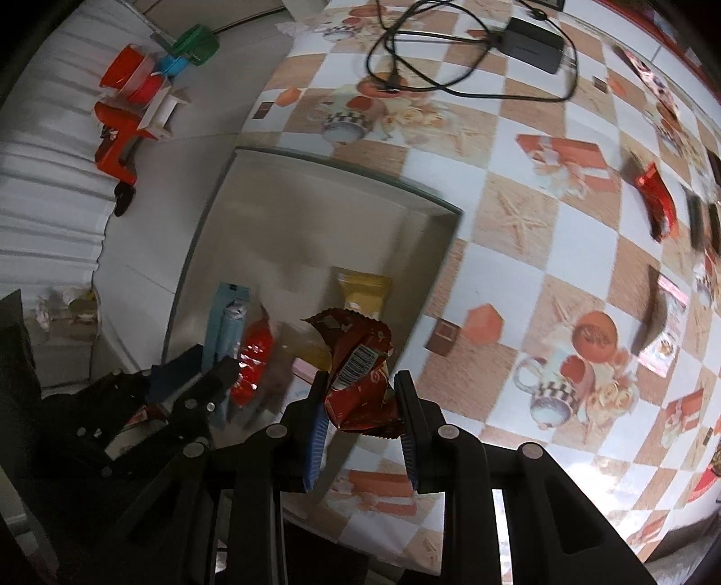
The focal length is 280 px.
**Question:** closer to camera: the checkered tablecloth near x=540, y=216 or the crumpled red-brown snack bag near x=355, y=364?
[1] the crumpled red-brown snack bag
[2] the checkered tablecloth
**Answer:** [1]

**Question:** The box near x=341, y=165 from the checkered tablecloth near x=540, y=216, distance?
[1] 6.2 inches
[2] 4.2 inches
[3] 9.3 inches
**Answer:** [1]

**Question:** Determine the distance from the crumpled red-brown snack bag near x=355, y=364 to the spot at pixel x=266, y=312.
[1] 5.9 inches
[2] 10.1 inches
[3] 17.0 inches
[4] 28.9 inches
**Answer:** [1]

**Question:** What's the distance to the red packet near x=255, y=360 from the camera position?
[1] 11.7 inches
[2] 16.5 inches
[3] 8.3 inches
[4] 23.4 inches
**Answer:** [3]

